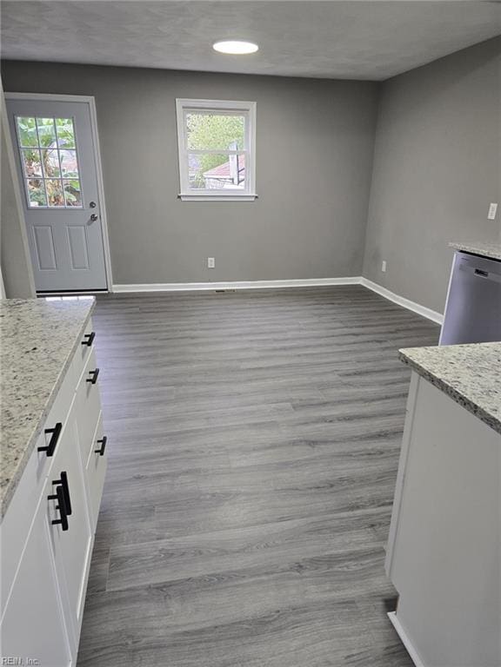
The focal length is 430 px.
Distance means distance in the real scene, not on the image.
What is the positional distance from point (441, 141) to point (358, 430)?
310 cm

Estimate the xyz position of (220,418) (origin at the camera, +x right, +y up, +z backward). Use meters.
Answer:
(-0.18, -0.51, -2.55)

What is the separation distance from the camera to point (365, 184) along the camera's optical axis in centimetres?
535

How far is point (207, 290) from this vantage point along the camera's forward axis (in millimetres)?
5285

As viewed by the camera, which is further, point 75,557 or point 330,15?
point 330,15

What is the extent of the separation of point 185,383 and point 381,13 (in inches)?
110

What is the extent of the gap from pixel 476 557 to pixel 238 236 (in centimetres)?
461

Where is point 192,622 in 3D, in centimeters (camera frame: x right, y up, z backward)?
(-19, -94, -139)

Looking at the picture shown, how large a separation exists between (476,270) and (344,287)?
2686 mm

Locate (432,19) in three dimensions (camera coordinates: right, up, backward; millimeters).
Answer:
(1252, 2160, -2928)

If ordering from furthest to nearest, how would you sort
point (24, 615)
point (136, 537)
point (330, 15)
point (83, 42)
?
point (83, 42), point (330, 15), point (136, 537), point (24, 615)

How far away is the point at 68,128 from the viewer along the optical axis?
451 centimetres

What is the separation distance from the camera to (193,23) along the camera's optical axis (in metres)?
3.03

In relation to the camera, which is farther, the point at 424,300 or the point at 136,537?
the point at 424,300

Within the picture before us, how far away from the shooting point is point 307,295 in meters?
5.13

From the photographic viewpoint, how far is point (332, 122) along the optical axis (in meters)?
5.03

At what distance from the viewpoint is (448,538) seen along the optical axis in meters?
1.08

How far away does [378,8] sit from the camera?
2.72 m

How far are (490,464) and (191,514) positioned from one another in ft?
4.21

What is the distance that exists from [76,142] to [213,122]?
1.52 metres

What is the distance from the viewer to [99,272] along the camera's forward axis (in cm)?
500

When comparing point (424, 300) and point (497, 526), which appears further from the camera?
point (424, 300)

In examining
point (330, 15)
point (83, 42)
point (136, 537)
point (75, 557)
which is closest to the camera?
point (75, 557)
